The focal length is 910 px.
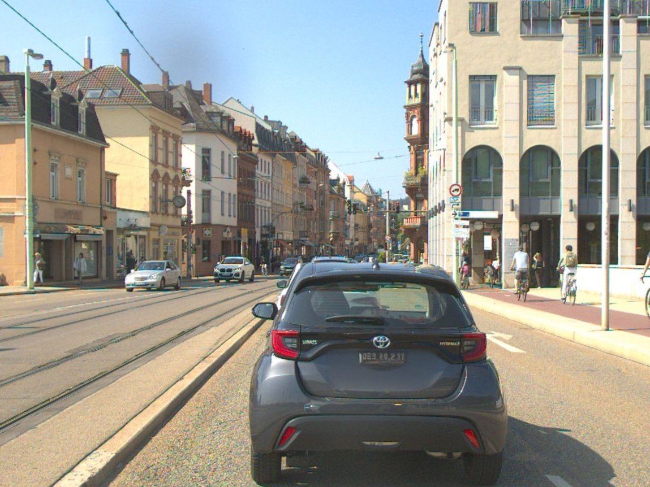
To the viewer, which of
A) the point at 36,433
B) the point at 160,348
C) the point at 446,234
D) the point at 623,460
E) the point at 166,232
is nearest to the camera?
the point at 623,460

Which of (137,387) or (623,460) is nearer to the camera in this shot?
(623,460)

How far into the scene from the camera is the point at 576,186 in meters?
44.6

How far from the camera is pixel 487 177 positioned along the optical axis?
4518 cm

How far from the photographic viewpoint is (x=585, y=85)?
4492cm

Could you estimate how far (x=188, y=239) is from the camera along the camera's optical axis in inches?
3082

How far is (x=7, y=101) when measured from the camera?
156 feet

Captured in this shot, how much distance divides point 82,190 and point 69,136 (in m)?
3.92

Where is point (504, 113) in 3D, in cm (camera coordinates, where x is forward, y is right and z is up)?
(4484, 886, 608)

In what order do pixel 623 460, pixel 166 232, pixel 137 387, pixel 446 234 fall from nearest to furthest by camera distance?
pixel 623 460 < pixel 137 387 < pixel 446 234 < pixel 166 232

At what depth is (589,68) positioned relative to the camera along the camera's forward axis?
146ft

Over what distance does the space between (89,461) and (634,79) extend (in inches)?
1676

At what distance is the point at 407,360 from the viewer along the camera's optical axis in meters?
5.98

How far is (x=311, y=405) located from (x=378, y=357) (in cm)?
52

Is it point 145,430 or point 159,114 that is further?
point 159,114

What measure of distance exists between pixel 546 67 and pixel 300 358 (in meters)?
41.3

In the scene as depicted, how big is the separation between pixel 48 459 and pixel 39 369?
6.16 m

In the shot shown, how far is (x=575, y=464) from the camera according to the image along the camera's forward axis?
22.7 ft

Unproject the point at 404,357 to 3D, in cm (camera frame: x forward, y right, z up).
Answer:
(592, 51, -71)

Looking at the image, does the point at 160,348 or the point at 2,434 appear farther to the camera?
the point at 160,348

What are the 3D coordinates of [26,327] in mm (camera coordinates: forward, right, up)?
(19792, -6420, -1719)

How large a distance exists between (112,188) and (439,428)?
5665cm

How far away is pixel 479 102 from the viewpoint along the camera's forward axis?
4503 cm
